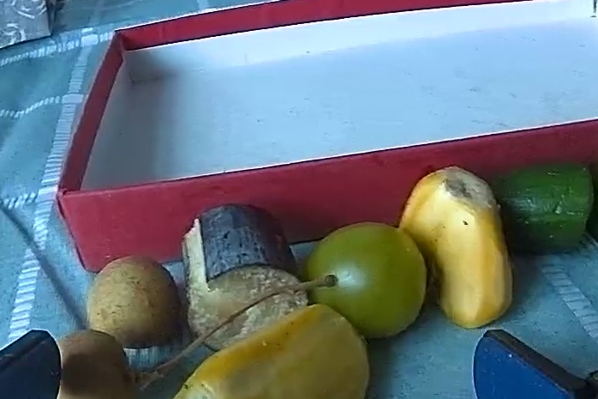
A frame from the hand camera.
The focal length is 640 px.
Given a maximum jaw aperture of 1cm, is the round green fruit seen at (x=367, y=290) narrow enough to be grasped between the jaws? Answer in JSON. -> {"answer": false}
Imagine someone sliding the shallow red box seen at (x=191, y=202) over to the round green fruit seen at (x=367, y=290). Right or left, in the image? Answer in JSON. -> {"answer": "right"}
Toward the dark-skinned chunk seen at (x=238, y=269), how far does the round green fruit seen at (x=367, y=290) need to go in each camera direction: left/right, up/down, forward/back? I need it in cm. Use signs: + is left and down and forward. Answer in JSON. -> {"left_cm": 3.5, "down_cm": -0.6, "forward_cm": 0.0}
